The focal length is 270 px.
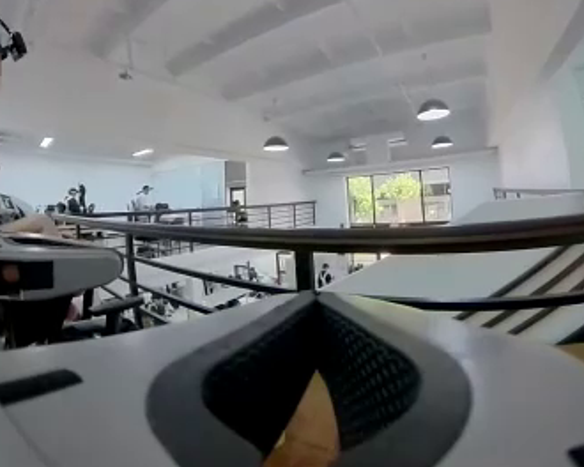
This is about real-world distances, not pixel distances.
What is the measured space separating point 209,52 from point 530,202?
195.09 inches

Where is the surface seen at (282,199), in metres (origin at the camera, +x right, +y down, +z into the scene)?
(-0.234, -0.801, 6.254)

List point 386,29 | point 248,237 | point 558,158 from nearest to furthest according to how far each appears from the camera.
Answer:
point 248,237
point 558,158
point 386,29

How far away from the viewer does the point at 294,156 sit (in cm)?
620.2

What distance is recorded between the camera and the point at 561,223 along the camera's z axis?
512mm

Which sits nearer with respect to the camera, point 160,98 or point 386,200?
point 160,98

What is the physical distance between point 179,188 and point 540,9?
6765mm

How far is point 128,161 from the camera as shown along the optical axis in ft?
18.215

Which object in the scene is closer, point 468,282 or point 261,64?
point 468,282

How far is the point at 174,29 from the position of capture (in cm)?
321.1

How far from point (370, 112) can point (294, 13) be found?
131.68 inches

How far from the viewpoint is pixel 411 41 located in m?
3.444

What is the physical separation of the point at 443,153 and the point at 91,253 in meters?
6.533

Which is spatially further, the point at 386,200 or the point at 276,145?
the point at 386,200

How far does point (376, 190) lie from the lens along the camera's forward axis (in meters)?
6.131

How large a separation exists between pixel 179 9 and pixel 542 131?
5.380 m

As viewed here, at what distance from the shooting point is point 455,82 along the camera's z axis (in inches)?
171.80

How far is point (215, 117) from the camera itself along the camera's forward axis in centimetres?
540.6

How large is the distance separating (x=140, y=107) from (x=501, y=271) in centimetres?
617.9

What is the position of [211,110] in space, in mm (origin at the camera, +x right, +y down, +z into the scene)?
(-1832, -2627, 5347)

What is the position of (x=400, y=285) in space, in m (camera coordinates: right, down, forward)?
(0.932, 0.481, 2.255)

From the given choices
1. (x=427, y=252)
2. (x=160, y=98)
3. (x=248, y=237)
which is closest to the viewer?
(x=427, y=252)

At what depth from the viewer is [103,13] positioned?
254.8 centimetres
